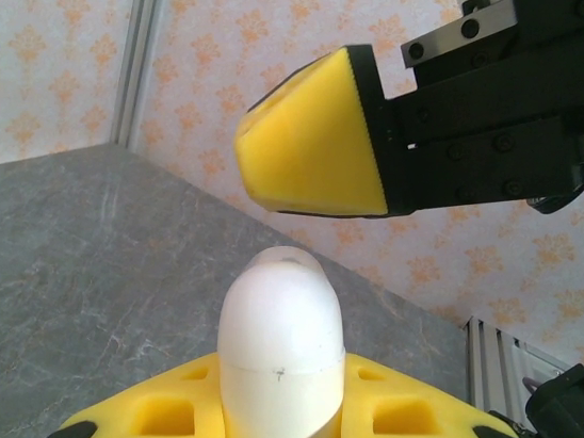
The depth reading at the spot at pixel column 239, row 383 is 63mm.
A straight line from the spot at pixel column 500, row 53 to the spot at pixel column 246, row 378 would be 131mm long.
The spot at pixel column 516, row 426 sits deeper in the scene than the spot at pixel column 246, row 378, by 421mm.
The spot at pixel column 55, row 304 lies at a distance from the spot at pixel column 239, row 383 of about 419mm.
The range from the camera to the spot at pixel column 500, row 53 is 137mm.
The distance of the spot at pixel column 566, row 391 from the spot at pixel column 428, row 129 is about 327mm.
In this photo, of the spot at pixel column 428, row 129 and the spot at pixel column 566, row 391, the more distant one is the spot at pixel column 566, row 391.
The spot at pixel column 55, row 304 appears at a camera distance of 409mm.
